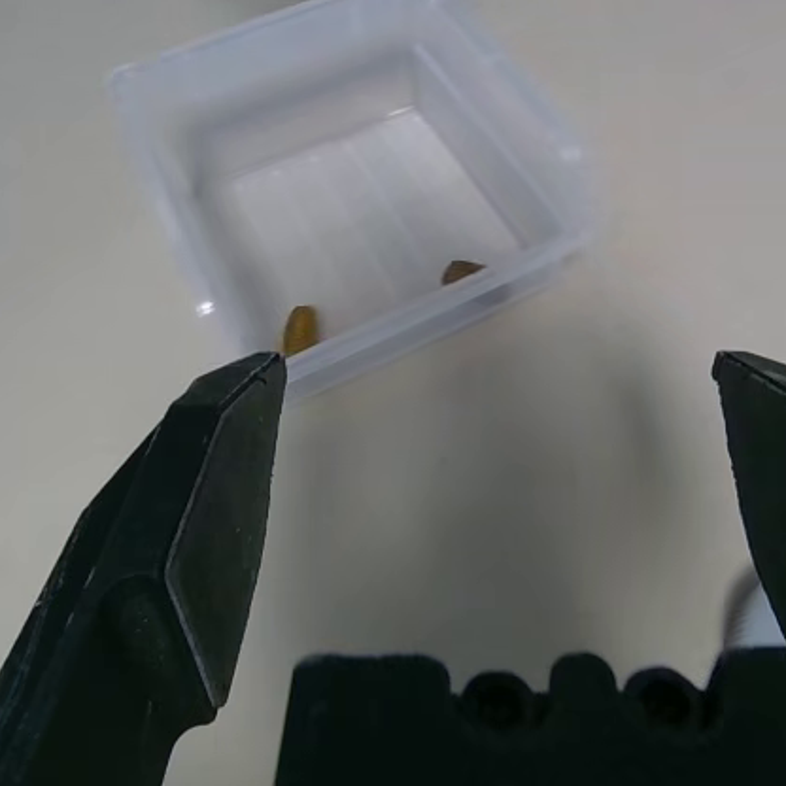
Tell me the width of the box near (359, 214) in the real world. Use a full sentence.
Answer: Measured across, the box near (359, 214) comes to 124 millimetres.
distance the small rounded amber-brown pill near (303, 331) and the box near (359, 214)
Use a full sentence.
Answer: The small rounded amber-brown pill near (303, 331) and the box near (359, 214) sit about 49 millimetres from each other.
